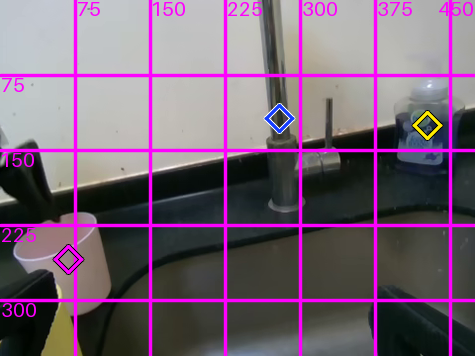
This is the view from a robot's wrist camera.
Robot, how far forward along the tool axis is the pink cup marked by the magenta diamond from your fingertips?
15.1 cm
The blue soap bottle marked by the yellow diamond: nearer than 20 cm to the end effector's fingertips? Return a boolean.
False
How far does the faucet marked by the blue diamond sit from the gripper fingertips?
31.2 cm
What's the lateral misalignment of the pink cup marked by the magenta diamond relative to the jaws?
Left by 13.4 cm
